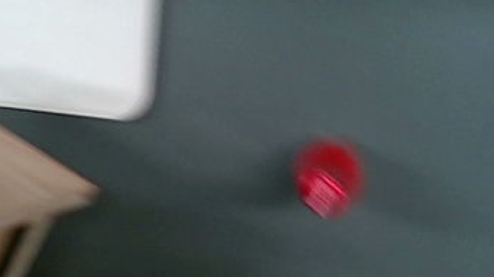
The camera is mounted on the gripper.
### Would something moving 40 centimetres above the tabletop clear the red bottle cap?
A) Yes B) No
A

